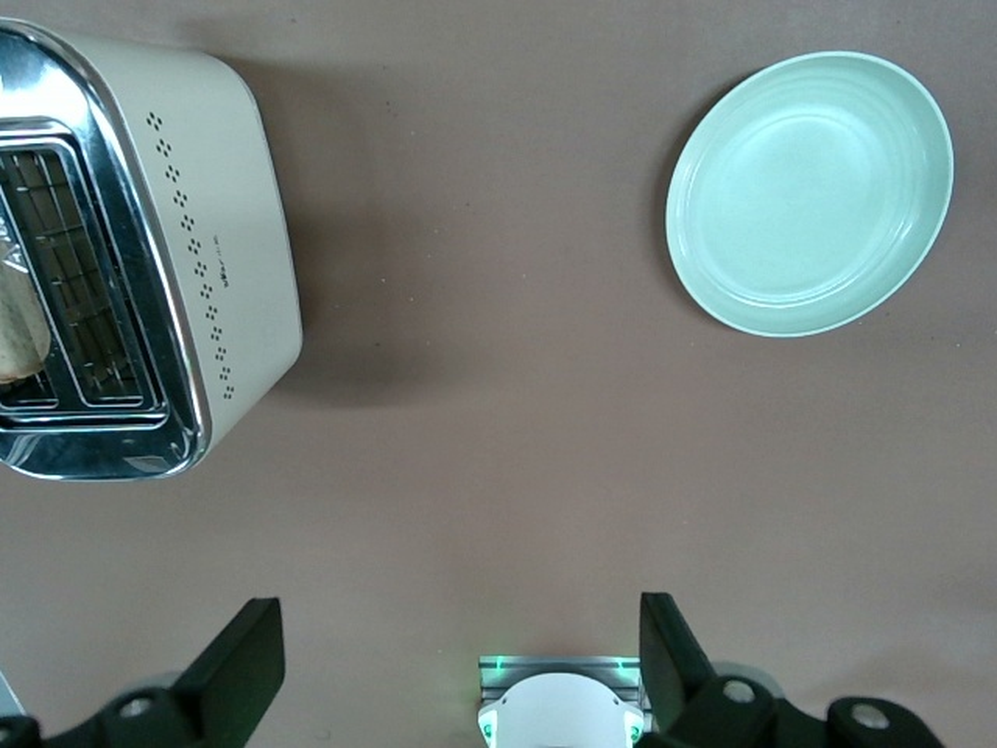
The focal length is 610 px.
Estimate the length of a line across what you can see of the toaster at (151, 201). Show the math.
True span ≈ 25.6 cm
Endpoints: (151, 45), (151, 477)
Span in pixels = 477 - 45 = 432 px
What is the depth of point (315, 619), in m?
0.663
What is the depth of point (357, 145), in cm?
45.4
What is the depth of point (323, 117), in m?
0.448
